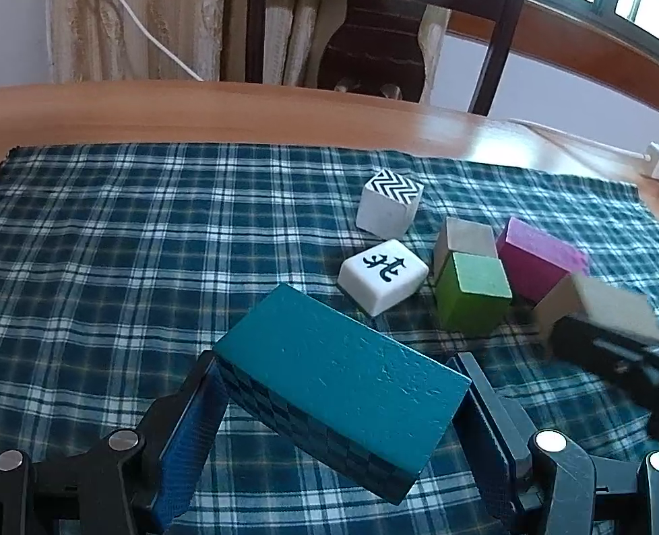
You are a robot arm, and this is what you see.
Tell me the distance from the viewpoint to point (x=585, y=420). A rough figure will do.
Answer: 176 millimeters
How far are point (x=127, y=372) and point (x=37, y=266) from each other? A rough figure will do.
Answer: 94 millimeters
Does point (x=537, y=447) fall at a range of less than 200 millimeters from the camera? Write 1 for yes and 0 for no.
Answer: 1
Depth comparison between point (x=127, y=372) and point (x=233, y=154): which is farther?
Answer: Point (x=233, y=154)
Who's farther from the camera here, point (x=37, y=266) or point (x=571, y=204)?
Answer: Point (x=571, y=204)
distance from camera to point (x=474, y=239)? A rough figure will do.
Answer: 223 millimeters
